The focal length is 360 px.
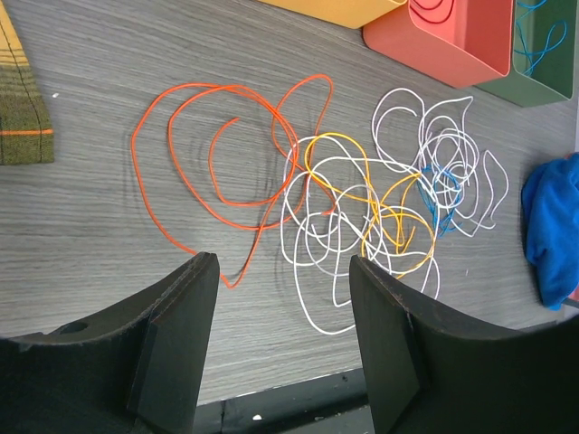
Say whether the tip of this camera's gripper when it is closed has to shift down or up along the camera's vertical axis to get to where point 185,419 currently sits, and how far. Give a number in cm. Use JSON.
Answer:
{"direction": "down", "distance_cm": 4.1}

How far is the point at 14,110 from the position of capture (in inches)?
7.42

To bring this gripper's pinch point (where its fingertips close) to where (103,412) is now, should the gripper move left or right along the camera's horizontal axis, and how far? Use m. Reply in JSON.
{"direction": "left", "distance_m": 0.029}

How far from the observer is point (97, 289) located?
0.763 feet

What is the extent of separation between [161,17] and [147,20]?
0.010m

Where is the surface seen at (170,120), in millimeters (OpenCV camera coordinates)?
(-86, -71, 255)

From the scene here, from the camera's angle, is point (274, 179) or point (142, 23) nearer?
point (142, 23)

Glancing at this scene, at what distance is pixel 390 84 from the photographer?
38.2 cm

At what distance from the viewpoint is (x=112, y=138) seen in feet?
0.771

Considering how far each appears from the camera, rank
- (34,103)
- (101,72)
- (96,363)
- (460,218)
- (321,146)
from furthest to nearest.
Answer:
(460,218)
(321,146)
(101,72)
(34,103)
(96,363)

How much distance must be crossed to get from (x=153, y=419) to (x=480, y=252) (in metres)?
0.513

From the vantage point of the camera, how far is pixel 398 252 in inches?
15.63

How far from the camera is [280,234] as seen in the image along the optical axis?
310 mm

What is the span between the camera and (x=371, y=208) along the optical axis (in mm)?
371

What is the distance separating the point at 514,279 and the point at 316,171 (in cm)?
42.1

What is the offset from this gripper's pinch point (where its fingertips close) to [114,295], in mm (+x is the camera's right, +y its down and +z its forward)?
(-116, 33, 89)

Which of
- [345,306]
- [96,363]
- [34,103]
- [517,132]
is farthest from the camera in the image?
[517,132]

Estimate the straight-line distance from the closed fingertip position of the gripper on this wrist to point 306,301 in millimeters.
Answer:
189

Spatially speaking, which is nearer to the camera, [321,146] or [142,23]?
[142,23]

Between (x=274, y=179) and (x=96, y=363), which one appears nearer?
(x=96, y=363)

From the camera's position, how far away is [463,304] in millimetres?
475

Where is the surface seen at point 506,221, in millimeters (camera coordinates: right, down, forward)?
(326, 4, 532)

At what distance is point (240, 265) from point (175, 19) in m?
0.190

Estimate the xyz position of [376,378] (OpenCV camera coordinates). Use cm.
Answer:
(2.6, 4.7, 10.5)

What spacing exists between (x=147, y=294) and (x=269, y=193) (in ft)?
0.698

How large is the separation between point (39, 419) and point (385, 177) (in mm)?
369

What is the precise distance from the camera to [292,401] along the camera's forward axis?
13.50 inches
